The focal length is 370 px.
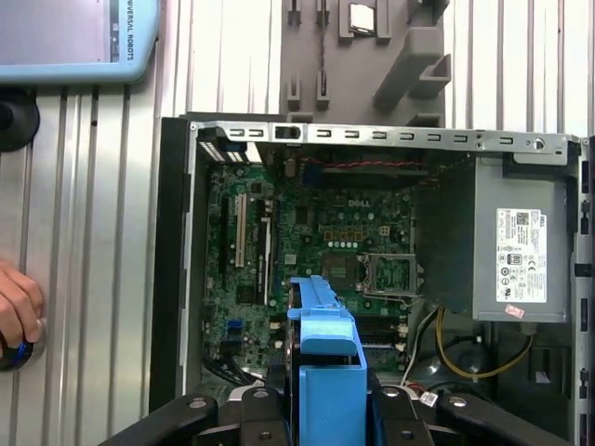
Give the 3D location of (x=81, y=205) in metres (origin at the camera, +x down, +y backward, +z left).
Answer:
(-0.027, -0.463, 0.270)

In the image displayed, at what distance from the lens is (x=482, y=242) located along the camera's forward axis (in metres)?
0.305

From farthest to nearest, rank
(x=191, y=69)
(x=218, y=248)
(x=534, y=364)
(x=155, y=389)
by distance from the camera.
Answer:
(x=191, y=69) → (x=218, y=248) → (x=534, y=364) → (x=155, y=389)

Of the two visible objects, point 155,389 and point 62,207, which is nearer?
point 155,389

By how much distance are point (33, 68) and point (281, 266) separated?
37.8 cm

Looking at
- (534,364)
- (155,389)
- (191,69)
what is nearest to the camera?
(155,389)

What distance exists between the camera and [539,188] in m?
0.307

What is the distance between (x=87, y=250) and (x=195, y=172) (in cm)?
25.4

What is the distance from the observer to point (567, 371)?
29.8 cm

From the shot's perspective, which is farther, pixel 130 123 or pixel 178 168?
pixel 130 123

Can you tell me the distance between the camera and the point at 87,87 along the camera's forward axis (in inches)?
18.44

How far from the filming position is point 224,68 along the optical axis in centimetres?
47.2

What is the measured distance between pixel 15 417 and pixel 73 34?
474 mm

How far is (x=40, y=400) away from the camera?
1.486 feet

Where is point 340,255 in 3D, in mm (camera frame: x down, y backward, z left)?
(33, -443, -54)

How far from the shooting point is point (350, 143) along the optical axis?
0.291m

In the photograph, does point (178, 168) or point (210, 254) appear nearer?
point (178, 168)

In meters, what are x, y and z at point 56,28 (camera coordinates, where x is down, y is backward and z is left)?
(-0.240, -0.440, 0.288)

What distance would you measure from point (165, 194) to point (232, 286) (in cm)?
18.3

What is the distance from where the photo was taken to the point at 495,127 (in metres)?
0.472

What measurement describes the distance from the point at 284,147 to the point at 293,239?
14.7cm

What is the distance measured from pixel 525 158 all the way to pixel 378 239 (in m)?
0.185

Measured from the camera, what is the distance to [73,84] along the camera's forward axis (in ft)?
1.485
